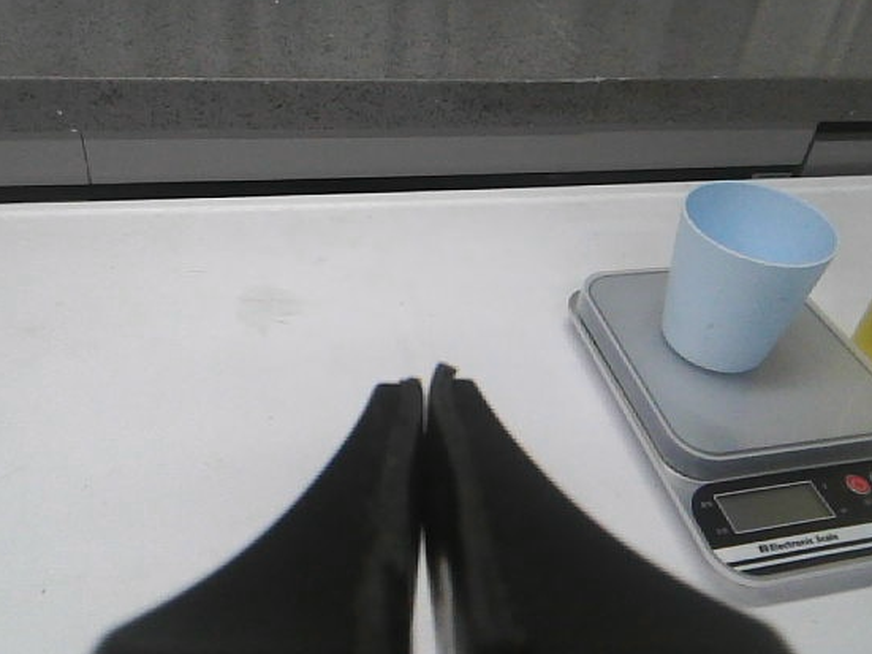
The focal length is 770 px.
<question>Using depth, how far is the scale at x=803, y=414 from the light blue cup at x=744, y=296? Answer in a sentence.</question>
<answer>In the real scene, the scale and the light blue cup are separated by 7.5 centimeters, point to point.</answer>
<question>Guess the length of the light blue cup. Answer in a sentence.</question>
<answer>The span of the light blue cup along its longest direction is 10.0 centimeters.</answer>
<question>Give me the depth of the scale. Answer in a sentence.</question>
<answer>The camera sees the scale at a depth of 39.8 centimeters.</answer>
